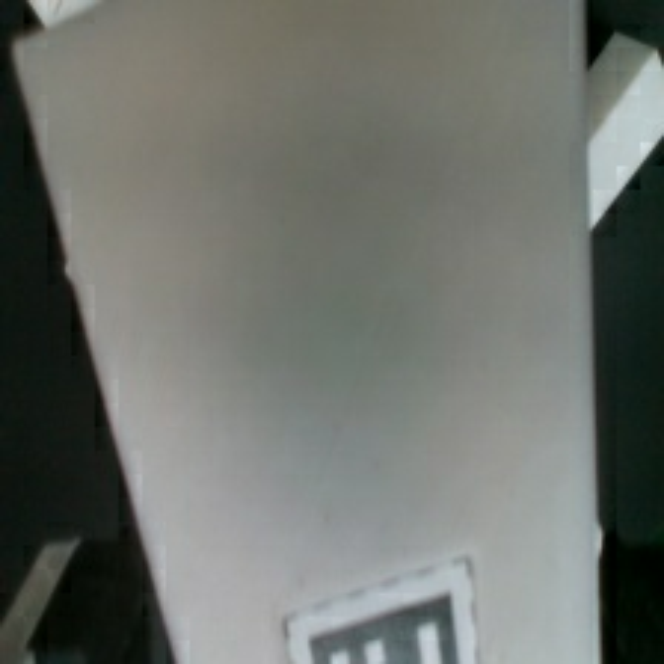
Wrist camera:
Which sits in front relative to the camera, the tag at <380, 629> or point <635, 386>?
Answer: the tag at <380, 629>
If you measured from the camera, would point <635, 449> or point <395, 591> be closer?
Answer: point <395, 591>
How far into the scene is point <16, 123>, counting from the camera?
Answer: approximately 20.9 centimeters
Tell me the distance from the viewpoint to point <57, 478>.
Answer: approximately 25.7 centimeters
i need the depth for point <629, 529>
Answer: approximately 29.0 centimeters
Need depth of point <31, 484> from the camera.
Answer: approximately 25.6 centimeters
